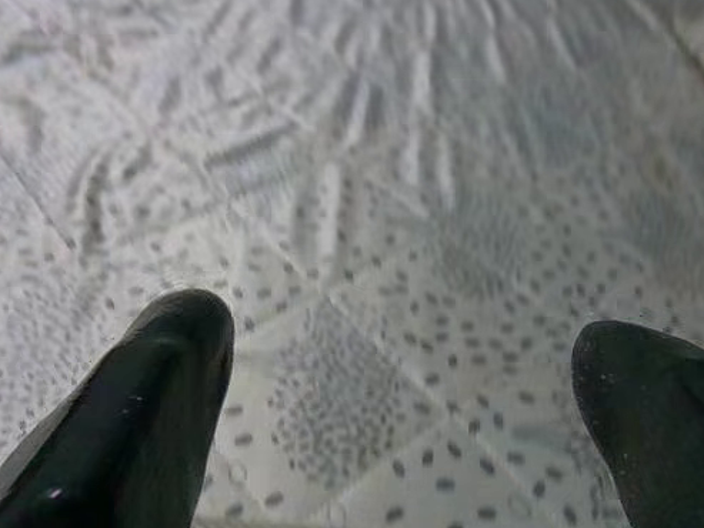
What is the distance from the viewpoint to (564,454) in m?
0.278

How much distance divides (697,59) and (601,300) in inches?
15.34

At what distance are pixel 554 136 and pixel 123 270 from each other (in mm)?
350

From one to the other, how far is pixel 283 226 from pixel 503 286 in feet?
0.473

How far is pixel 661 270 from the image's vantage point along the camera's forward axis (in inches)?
14.97

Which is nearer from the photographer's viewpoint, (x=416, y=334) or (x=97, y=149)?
(x=416, y=334)

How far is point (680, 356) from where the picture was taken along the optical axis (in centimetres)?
7.7

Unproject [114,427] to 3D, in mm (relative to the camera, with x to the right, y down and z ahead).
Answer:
(-26, 18, 63)

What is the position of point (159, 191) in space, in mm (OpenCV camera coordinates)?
(-128, -47, 391)

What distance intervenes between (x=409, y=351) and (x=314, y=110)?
0.243 m

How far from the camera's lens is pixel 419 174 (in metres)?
0.427

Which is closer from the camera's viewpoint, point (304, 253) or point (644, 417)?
point (644, 417)

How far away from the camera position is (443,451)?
0.275 m

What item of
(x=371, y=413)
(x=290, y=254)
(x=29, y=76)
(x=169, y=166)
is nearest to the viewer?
(x=371, y=413)

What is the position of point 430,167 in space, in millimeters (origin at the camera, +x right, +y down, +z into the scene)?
(59, -71, 434)

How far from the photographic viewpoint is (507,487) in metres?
0.265

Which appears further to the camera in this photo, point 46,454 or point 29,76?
point 29,76

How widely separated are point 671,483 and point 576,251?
0.333 m

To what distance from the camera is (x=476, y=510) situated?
256 mm

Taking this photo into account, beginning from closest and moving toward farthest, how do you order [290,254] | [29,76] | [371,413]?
1. [371,413]
2. [290,254]
3. [29,76]

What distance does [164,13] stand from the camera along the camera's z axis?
0.575 metres

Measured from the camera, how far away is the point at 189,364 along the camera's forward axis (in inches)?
3.13

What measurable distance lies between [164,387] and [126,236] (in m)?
0.313
